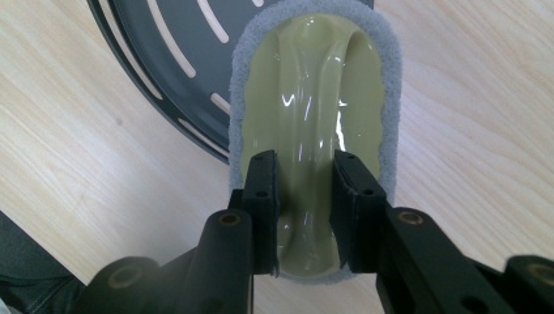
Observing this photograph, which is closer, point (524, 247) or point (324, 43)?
point (324, 43)

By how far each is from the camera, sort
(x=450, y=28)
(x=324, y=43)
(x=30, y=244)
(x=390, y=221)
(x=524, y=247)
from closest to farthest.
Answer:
(x=390, y=221) → (x=324, y=43) → (x=450, y=28) → (x=524, y=247) → (x=30, y=244)

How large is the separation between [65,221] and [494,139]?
1.290 ft

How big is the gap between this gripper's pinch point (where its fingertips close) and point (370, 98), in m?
0.043

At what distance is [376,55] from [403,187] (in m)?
0.161

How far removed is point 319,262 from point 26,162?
0.990 feet

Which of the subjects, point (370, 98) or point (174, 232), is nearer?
point (370, 98)

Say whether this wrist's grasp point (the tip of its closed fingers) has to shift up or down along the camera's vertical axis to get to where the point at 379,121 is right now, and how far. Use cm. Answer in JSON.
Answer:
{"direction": "up", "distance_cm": 2.1}

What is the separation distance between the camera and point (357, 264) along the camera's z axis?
0.080 meters

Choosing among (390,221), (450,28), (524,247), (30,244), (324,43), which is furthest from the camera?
(30,244)

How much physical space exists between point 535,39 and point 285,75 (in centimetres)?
23.8

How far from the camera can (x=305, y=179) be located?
9.9 centimetres

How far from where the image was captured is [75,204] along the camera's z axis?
268 mm

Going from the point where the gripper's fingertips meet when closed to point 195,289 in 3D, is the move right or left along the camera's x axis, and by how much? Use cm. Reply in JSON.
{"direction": "left", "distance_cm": 2.3}

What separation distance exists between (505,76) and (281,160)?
22.9 cm

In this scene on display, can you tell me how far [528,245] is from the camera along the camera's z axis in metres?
0.245

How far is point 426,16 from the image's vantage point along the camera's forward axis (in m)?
0.224

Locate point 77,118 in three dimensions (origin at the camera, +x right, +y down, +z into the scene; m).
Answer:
(-0.181, -0.035, 0.256)

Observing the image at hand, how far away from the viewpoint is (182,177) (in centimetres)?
25.7

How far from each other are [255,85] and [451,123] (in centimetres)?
19.3

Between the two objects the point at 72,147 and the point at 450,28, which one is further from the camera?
the point at 72,147

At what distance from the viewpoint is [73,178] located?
0.265 meters

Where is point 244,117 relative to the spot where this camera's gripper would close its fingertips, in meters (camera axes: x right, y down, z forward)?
(-0.022, -0.024, 0.010)

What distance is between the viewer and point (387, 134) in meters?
0.120

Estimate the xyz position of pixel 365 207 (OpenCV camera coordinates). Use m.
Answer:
(0.024, 0.014, 0.076)

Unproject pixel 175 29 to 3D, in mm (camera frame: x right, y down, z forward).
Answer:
(-85, -107, 238)

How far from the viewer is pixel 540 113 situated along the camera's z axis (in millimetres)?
228
